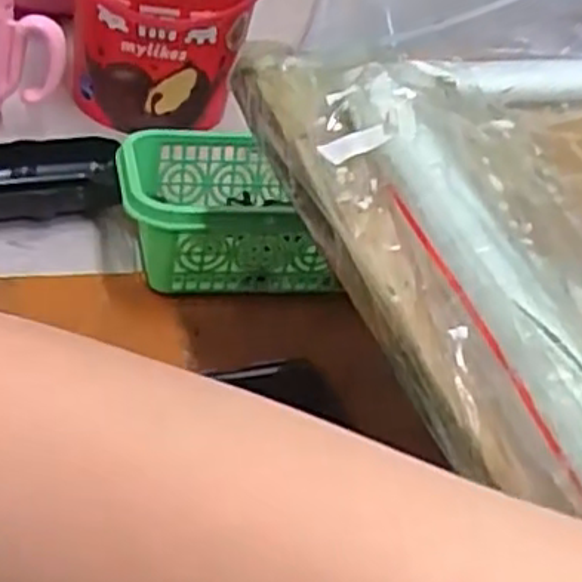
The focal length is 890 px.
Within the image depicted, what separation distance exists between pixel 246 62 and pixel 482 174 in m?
0.122

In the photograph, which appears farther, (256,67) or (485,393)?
(256,67)

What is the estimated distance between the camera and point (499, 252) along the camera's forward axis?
0.271 m

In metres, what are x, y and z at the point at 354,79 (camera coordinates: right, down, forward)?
(0.024, -0.083, 0.351)

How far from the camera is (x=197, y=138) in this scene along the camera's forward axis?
492 millimetres

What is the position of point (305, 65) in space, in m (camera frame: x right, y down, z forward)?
(0.006, -0.095, 0.377)

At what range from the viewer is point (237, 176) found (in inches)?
19.90

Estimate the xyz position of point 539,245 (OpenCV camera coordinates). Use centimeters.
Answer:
(7.9, -1.5, 29.5)

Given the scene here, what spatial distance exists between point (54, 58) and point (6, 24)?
36 mm

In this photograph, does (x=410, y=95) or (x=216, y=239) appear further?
(x=216, y=239)

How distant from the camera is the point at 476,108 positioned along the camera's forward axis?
361 millimetres

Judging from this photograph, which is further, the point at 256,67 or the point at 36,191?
the point at 36,191

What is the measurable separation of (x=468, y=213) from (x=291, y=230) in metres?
0.158

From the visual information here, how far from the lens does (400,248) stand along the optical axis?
289 mm

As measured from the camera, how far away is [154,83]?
0.552 m

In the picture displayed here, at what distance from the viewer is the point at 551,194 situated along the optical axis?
13.04 inches

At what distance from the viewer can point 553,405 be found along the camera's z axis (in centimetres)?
22.7

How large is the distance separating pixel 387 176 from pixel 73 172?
0.259 metres

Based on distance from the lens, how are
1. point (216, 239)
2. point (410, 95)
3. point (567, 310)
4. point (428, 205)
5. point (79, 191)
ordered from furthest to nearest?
point (79, 191)
point (216, 239)
point (410, 95)
point (428, 205)
point (567, 310)

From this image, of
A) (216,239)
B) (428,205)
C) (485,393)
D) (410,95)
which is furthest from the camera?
(216,239)

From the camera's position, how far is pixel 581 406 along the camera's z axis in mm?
225

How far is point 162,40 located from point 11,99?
0.103 metres

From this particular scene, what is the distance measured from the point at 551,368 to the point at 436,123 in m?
0.126
